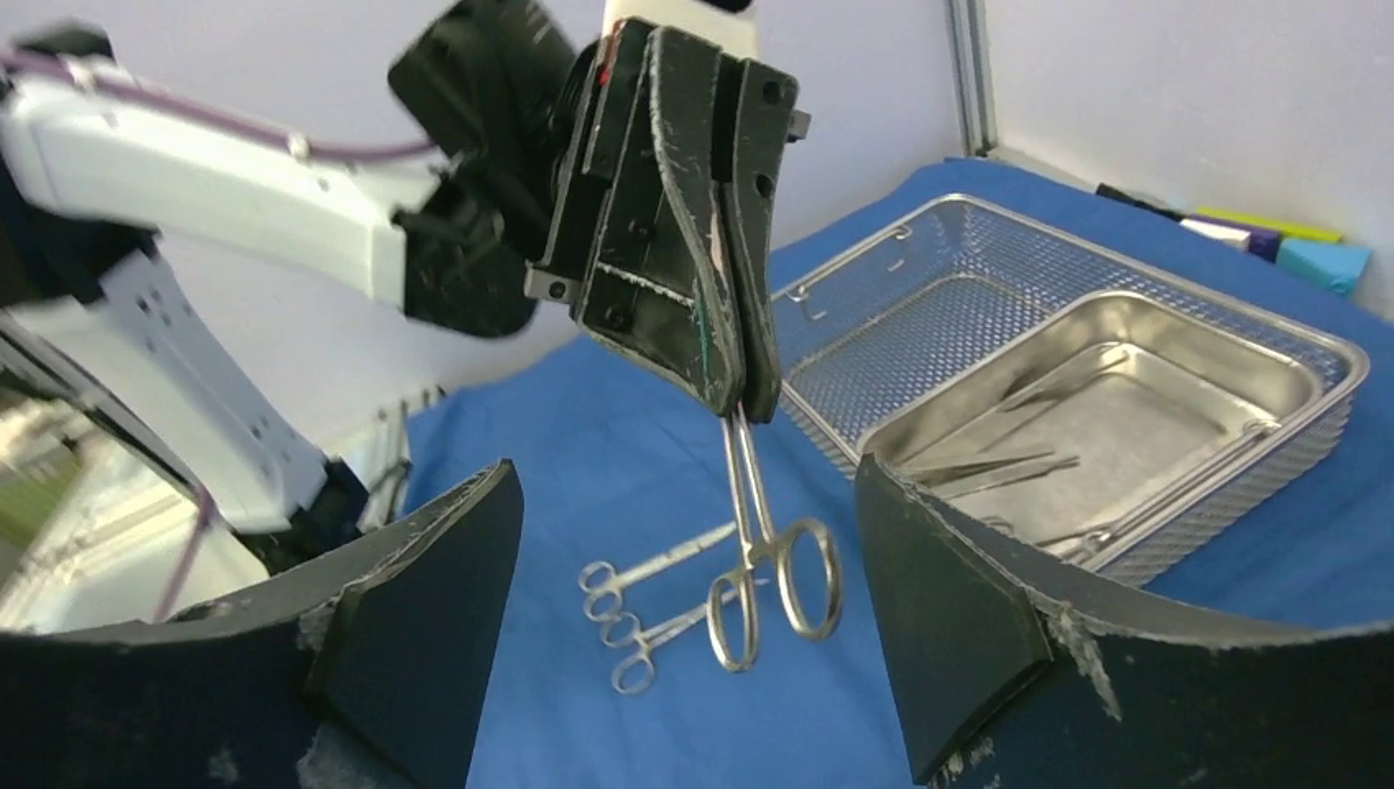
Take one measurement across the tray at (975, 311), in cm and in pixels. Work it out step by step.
Actual span: about 37.0 cm
Opposite edges: (787, 288), (1288, 482)
Span in pixels = sqrt((1288 - 787)^2 + (482 - 288)^2) = 537 px
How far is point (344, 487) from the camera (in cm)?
55.4
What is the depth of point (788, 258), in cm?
81.4
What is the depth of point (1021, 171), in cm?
74.5
